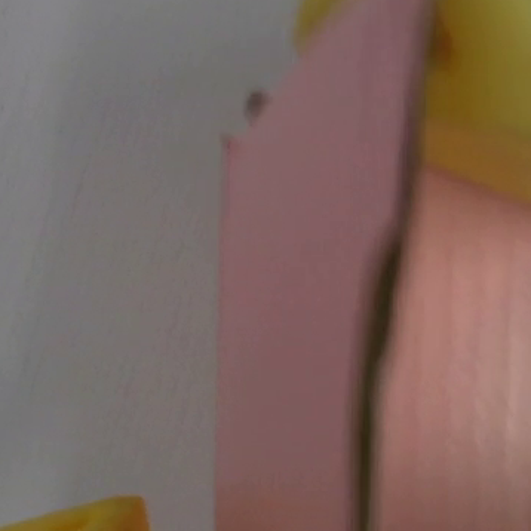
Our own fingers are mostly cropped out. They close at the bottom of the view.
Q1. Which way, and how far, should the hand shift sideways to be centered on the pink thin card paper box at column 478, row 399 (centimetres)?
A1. 1.7 cm right

